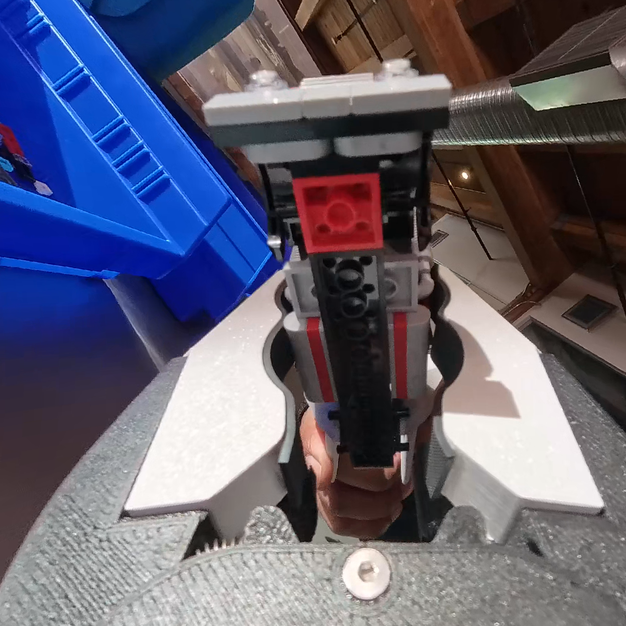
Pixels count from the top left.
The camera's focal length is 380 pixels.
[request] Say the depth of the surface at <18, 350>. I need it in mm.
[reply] It's about 189 millimetres away.
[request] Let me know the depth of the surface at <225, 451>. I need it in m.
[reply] It's 0.074 metres away.
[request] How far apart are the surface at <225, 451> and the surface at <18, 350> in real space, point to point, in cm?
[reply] Best guess: 16.1 centimetres.
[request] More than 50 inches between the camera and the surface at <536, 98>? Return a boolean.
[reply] True
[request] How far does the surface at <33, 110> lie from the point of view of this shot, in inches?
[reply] Maybe 11.9 inches.
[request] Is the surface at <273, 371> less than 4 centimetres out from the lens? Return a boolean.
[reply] False
